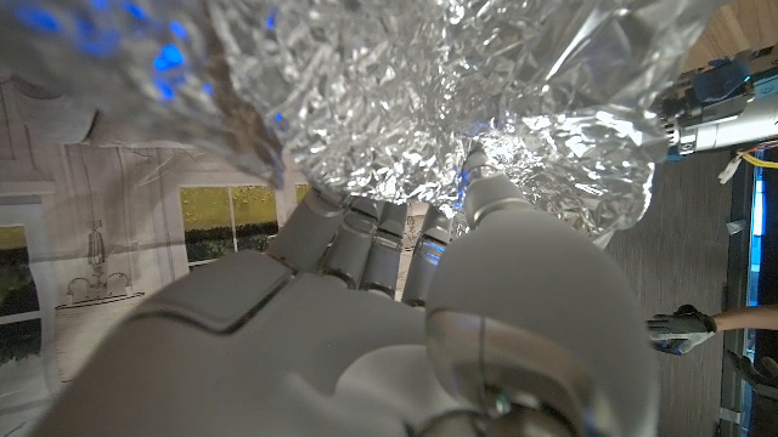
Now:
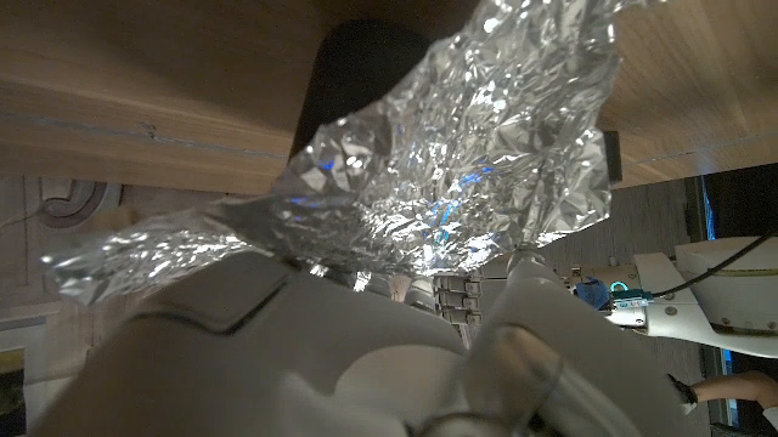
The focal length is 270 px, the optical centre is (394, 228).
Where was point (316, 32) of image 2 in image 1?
out of view
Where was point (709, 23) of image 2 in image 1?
out of view
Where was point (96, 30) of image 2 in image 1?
out of view
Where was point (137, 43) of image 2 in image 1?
out of view
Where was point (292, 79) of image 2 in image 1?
out of view
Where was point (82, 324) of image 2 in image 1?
[80, 207]
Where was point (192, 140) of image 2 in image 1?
out of view
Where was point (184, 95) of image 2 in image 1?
out of view
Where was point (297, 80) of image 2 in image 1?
out of view
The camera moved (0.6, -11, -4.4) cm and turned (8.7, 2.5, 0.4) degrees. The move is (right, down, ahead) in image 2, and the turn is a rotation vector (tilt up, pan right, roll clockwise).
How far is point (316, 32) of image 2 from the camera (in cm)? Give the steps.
In image 1: out of view, so can't triangulate
Estimated depth ≈ 15.8 cm
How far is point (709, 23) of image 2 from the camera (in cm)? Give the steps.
In image 1: out of view, so can't triangulate
Estimated depth ≈ 15.5 cm
